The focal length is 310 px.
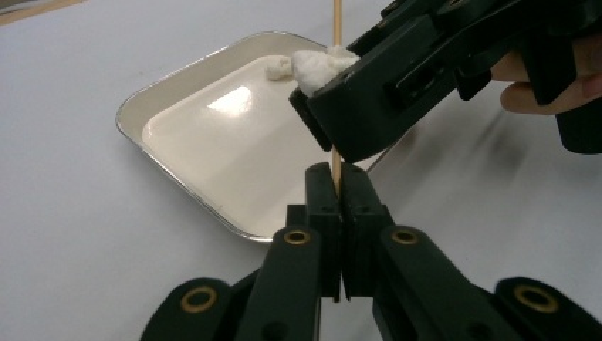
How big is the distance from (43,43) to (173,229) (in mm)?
253

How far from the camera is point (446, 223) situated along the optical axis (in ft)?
0.52

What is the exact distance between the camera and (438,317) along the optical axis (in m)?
0.05

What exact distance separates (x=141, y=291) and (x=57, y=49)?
0.837ft

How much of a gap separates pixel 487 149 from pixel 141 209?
20.5 centimetres

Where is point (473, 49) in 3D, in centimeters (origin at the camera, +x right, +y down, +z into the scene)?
(4.8, -3.4, 8.5)

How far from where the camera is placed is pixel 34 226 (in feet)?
0.51

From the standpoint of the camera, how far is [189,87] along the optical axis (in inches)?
8.65

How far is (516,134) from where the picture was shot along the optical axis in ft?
0.65

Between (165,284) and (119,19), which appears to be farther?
(119,19)

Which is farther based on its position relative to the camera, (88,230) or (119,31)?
(119,31)

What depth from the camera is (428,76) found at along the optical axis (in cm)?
8.7

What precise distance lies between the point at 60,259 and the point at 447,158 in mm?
213

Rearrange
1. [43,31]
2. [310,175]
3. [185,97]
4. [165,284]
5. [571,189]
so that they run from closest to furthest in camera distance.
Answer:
1. [310,175]
2. [165,284]
3. [571,189]
4. [185,97]
5. [43,31]

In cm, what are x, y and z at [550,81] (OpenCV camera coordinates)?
(8.3, -3.0, 10.2)

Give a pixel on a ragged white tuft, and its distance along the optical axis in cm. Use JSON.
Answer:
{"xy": [320, 66], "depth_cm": 9.5}

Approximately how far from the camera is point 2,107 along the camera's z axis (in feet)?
0.72

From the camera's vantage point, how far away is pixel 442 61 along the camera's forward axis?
0.282ft
